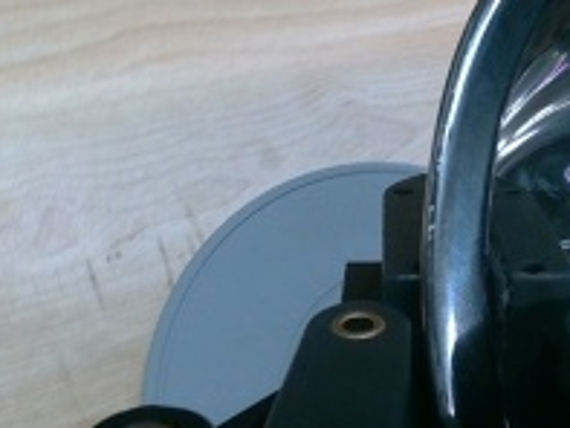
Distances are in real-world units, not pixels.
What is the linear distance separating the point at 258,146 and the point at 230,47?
0.04m

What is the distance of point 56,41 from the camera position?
225mm

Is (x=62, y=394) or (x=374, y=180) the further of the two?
(x=374, y=180)

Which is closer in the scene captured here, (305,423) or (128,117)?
(305,423)

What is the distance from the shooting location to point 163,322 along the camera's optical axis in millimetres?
192

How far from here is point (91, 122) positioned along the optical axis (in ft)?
0.71

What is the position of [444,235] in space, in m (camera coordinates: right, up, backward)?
(0.020, -0.003, -0.077)

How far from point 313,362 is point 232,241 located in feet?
0.45

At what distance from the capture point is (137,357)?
19.2cm

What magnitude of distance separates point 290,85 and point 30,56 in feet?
0.27

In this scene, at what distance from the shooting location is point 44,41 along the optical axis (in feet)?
0.73

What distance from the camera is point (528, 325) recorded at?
7.4cm

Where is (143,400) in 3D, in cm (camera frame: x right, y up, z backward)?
(-3.9, -5.2, -18.4)

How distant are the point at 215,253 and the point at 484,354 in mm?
137

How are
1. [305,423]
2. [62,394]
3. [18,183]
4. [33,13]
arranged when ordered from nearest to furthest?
[305,423] → [62,394] → [18,183] → [33,13]

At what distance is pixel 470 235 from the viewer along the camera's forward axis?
0.08m

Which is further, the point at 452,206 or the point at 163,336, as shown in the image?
the point at 163,336

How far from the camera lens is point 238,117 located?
226 mm

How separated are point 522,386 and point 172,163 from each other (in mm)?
160

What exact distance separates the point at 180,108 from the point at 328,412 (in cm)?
17.6

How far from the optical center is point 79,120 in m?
0.22

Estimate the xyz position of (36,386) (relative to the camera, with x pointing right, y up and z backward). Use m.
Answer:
(-0.067, -0.048, -0.186)

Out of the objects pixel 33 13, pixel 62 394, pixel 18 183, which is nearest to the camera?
pixel 62 394
